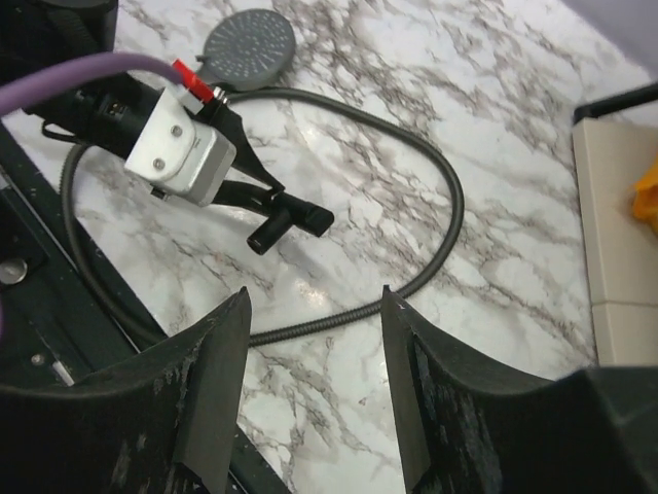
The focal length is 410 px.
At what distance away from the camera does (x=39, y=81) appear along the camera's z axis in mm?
149

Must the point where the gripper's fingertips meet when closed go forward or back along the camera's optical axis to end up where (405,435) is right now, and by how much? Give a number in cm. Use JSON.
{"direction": "back", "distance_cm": 4.4}

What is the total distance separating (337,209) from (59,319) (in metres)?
0.32

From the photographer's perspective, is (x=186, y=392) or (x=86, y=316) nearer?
(x=186, y=392)

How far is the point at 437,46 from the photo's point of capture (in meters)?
0.55

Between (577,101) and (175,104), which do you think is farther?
(577,101)

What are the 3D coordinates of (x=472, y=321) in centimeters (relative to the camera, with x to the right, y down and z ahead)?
(15.5, 8.0, 44.5)

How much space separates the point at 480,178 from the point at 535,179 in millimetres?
70

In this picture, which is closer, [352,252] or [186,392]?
[186,392]

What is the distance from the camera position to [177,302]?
1.428 ft

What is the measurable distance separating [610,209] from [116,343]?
56.8cm

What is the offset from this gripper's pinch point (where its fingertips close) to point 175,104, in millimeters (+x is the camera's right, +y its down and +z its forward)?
(-79, -98, 70)

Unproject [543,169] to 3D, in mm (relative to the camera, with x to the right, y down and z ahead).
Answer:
(267, -101, 505)

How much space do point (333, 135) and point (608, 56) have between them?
0.41 meters

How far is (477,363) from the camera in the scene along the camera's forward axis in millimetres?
82

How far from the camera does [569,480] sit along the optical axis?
1.49 inches

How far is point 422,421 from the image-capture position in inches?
3.27

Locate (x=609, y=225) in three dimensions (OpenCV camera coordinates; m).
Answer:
(0.317, -0.027, 0.456)

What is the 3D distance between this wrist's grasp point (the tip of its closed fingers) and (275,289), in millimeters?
302

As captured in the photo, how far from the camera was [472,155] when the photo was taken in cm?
50.6

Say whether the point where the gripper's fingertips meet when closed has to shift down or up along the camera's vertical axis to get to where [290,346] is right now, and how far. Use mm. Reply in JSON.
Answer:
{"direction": "down", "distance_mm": 83}

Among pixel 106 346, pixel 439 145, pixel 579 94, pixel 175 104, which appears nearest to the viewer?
pixel 175 104

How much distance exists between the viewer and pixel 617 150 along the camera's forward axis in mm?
486

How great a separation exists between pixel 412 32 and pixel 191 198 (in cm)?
47.3

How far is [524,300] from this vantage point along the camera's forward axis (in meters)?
0.46

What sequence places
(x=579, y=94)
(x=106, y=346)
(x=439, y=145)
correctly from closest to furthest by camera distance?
(x=106, y=346), (x=439, y=145), (x=579, y=94)

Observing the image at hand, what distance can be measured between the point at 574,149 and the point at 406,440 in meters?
0.52
